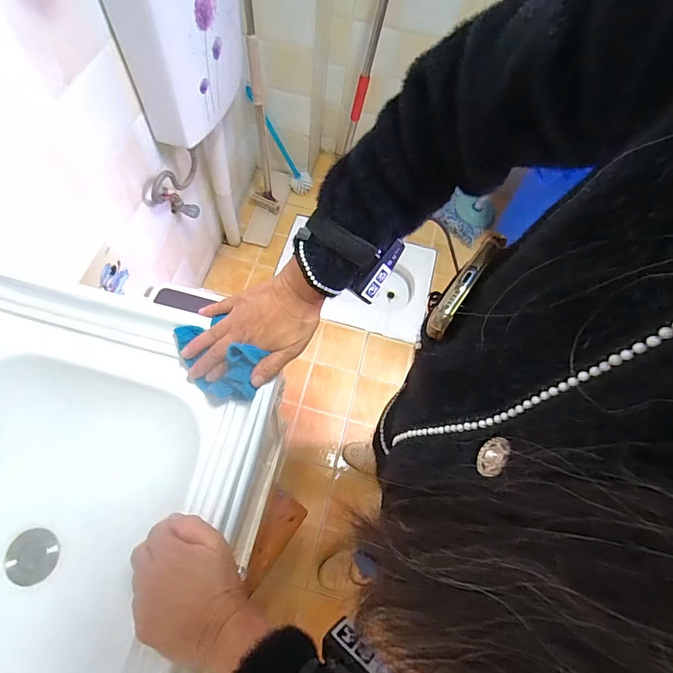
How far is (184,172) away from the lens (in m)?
1.022

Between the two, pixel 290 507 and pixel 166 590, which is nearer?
pixel 166 590

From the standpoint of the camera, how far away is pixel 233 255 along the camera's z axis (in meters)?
1.547

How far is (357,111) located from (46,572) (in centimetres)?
147.3

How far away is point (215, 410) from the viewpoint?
0.464m

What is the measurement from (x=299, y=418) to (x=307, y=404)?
5.2 cm

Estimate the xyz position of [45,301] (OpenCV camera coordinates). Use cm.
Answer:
(-34.8, -4.2, 47.1)

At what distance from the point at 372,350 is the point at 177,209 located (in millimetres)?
753

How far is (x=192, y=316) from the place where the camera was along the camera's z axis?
46.2 cm

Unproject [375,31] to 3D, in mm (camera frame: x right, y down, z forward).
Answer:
(132, -1052, 1396)

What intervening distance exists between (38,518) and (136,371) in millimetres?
240

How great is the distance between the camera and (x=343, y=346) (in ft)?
4.602

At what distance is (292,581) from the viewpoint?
1.137 meters

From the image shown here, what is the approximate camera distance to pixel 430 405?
0.257m

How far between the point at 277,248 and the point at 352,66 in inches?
28.68

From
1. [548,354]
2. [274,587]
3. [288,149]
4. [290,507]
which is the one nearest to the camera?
[548,354]

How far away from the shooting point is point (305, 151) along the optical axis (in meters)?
1.607

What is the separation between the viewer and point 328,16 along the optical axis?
1279 mm

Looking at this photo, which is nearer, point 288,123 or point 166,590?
point 166,590

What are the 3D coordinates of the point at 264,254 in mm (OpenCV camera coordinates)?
(-280, -318, 1565)

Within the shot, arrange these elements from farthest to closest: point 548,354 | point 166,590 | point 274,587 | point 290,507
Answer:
point 274,587 → point 290,507 → point 166,590 → point 548,354

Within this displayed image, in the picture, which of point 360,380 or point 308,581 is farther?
point 360,380

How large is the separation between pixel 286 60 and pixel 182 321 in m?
1.169
